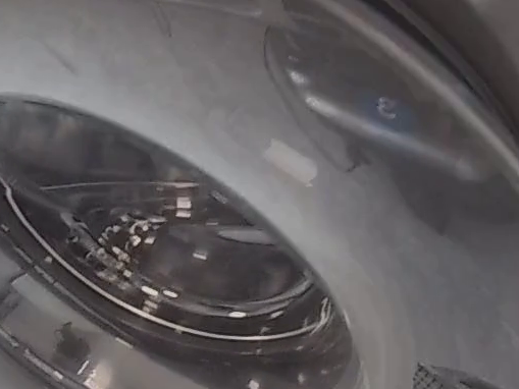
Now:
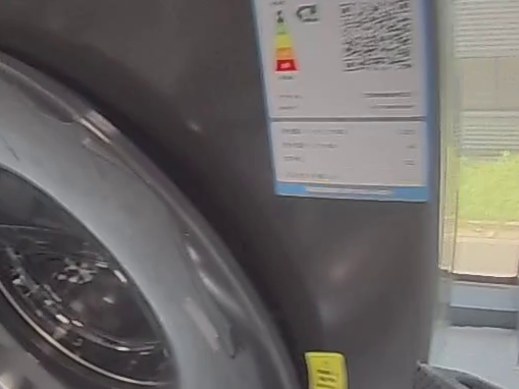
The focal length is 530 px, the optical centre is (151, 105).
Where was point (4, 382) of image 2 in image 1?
[96, 383]
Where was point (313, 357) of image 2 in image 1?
out of view
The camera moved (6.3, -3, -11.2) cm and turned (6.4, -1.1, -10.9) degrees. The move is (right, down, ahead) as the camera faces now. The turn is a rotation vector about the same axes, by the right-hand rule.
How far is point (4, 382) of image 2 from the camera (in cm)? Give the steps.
Match in image 1: (96, 383)
Lens distortion: too large to triangulate
Depth by eye ≈ 48.8 cm
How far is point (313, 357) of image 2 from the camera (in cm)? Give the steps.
Match in image 1: out of view, so can't triangulate
Depth by eye ≈ 25.9 cm
